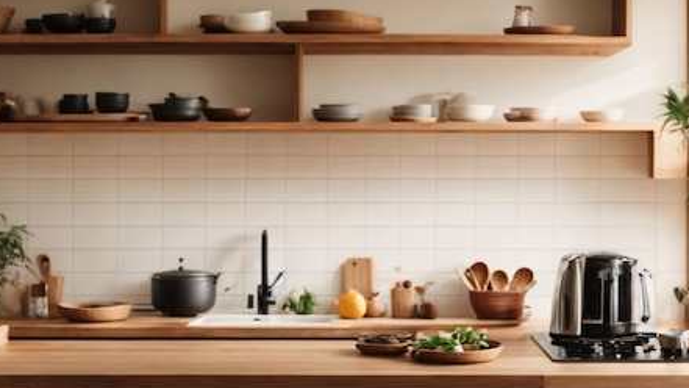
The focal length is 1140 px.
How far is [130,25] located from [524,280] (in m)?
2.20

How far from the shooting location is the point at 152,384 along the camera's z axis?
3.63m

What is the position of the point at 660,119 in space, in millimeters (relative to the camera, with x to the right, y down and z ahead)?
(1456, -342, 5311)

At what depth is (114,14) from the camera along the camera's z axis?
5.34 meters

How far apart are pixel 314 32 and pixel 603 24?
4.56ft

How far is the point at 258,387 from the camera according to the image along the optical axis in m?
3.66

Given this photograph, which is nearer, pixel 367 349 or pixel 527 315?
pixel 367 349

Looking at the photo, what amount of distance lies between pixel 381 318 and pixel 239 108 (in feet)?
3.83

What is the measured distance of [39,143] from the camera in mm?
5375

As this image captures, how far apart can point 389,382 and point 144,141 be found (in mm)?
2221

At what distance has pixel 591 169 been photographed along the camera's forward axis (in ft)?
17.7

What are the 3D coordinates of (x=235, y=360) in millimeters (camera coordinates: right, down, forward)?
(-384, 584, 3970)

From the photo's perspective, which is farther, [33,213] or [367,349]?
[33,213]

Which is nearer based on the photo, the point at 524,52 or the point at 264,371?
the point at 264,371

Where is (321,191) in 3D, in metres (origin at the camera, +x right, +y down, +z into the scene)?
(-0.11, -0.01, 5.40)

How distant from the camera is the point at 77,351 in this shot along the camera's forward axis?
13.8 ft

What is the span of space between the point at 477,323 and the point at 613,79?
1.34m

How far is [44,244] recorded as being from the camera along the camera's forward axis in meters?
5.37

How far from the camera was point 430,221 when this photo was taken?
213 inches

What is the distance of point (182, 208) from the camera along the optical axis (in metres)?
5.38

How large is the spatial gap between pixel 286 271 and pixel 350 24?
1213mm
